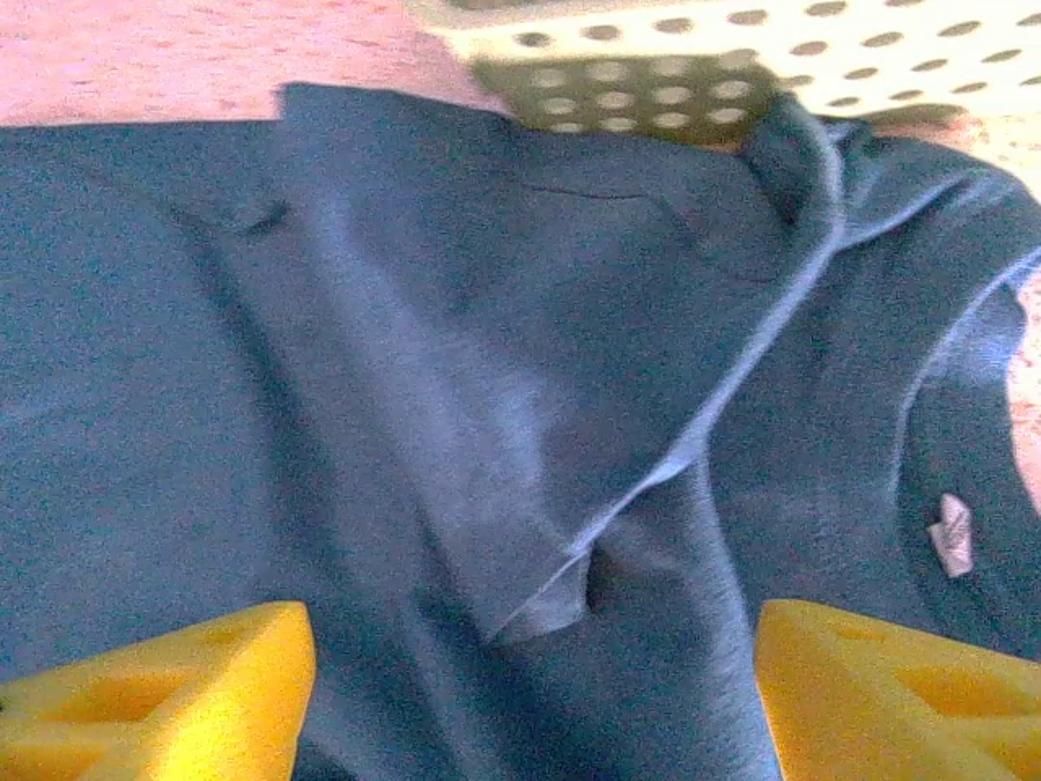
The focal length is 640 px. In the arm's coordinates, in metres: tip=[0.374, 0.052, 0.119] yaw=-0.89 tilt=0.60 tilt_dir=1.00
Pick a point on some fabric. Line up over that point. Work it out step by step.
Fabric: pixel (635, 373)
Going straight down, the gripper lands at: (597, 553)
Gap right in the picture ≈ 0.013 m
Gap up in the picture ≈ 0.046 m
Picture right, in the arm's axes = (cos(yaw), sin(yaw)) = (cos(-0.89), sin(-0.89)) = (0.629, -0.777)
Picture up, in the arm's axes = (-sin(yaw), cos(yaw)) = (0.777, 0.629)
Move = gap right × picture right + gap up × picture up = 0.013 × (0.629, -0.777) + 0.046 × (0.777, 0.629) = (0.044, 0.019) m
Goal = tip + move = (0.374, 0.052) + (0.044, 0.019) = (0.418, 0.071) m
Distance to move = √(0.044² + 0.019²) = 0.048 m
Lined up to begin with (within 0.02 m)? 0.048 ≥ 0.02, so no
